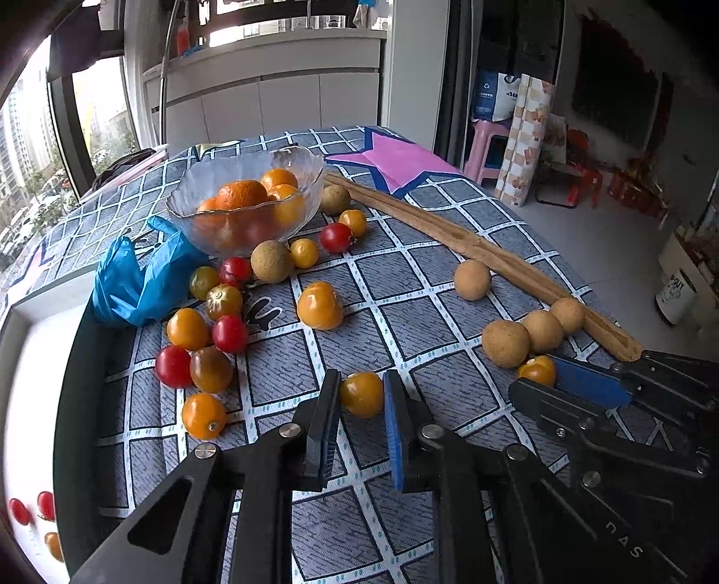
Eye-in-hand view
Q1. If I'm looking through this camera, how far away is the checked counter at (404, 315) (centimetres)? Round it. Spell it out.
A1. Sixteen centimetres

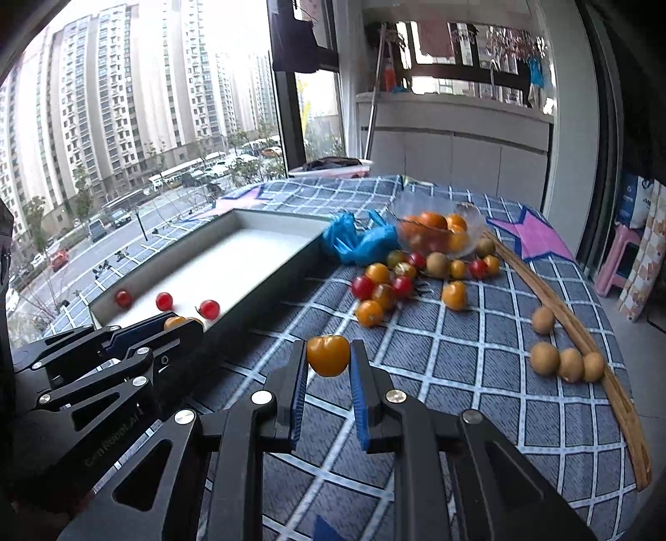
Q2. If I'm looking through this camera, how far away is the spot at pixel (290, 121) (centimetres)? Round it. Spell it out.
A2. One hundred eight centimetres

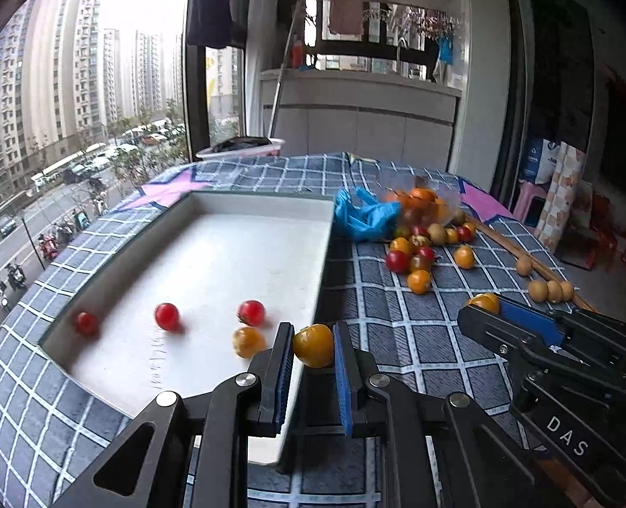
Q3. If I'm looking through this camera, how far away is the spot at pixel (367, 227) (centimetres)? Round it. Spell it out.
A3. Twenty-seven centimetres

